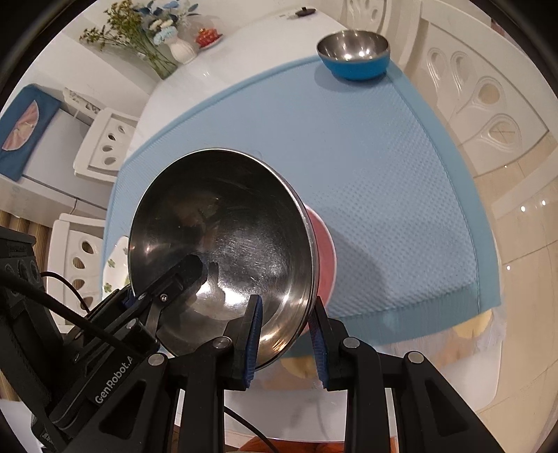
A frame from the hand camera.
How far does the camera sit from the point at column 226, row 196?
139 millimetres
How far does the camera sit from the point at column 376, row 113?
228 millimetres
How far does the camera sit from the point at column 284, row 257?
138 millimetres
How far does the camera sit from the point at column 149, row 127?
496 millimetres
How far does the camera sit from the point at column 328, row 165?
240 millimetres
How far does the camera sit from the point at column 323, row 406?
191 millimetres
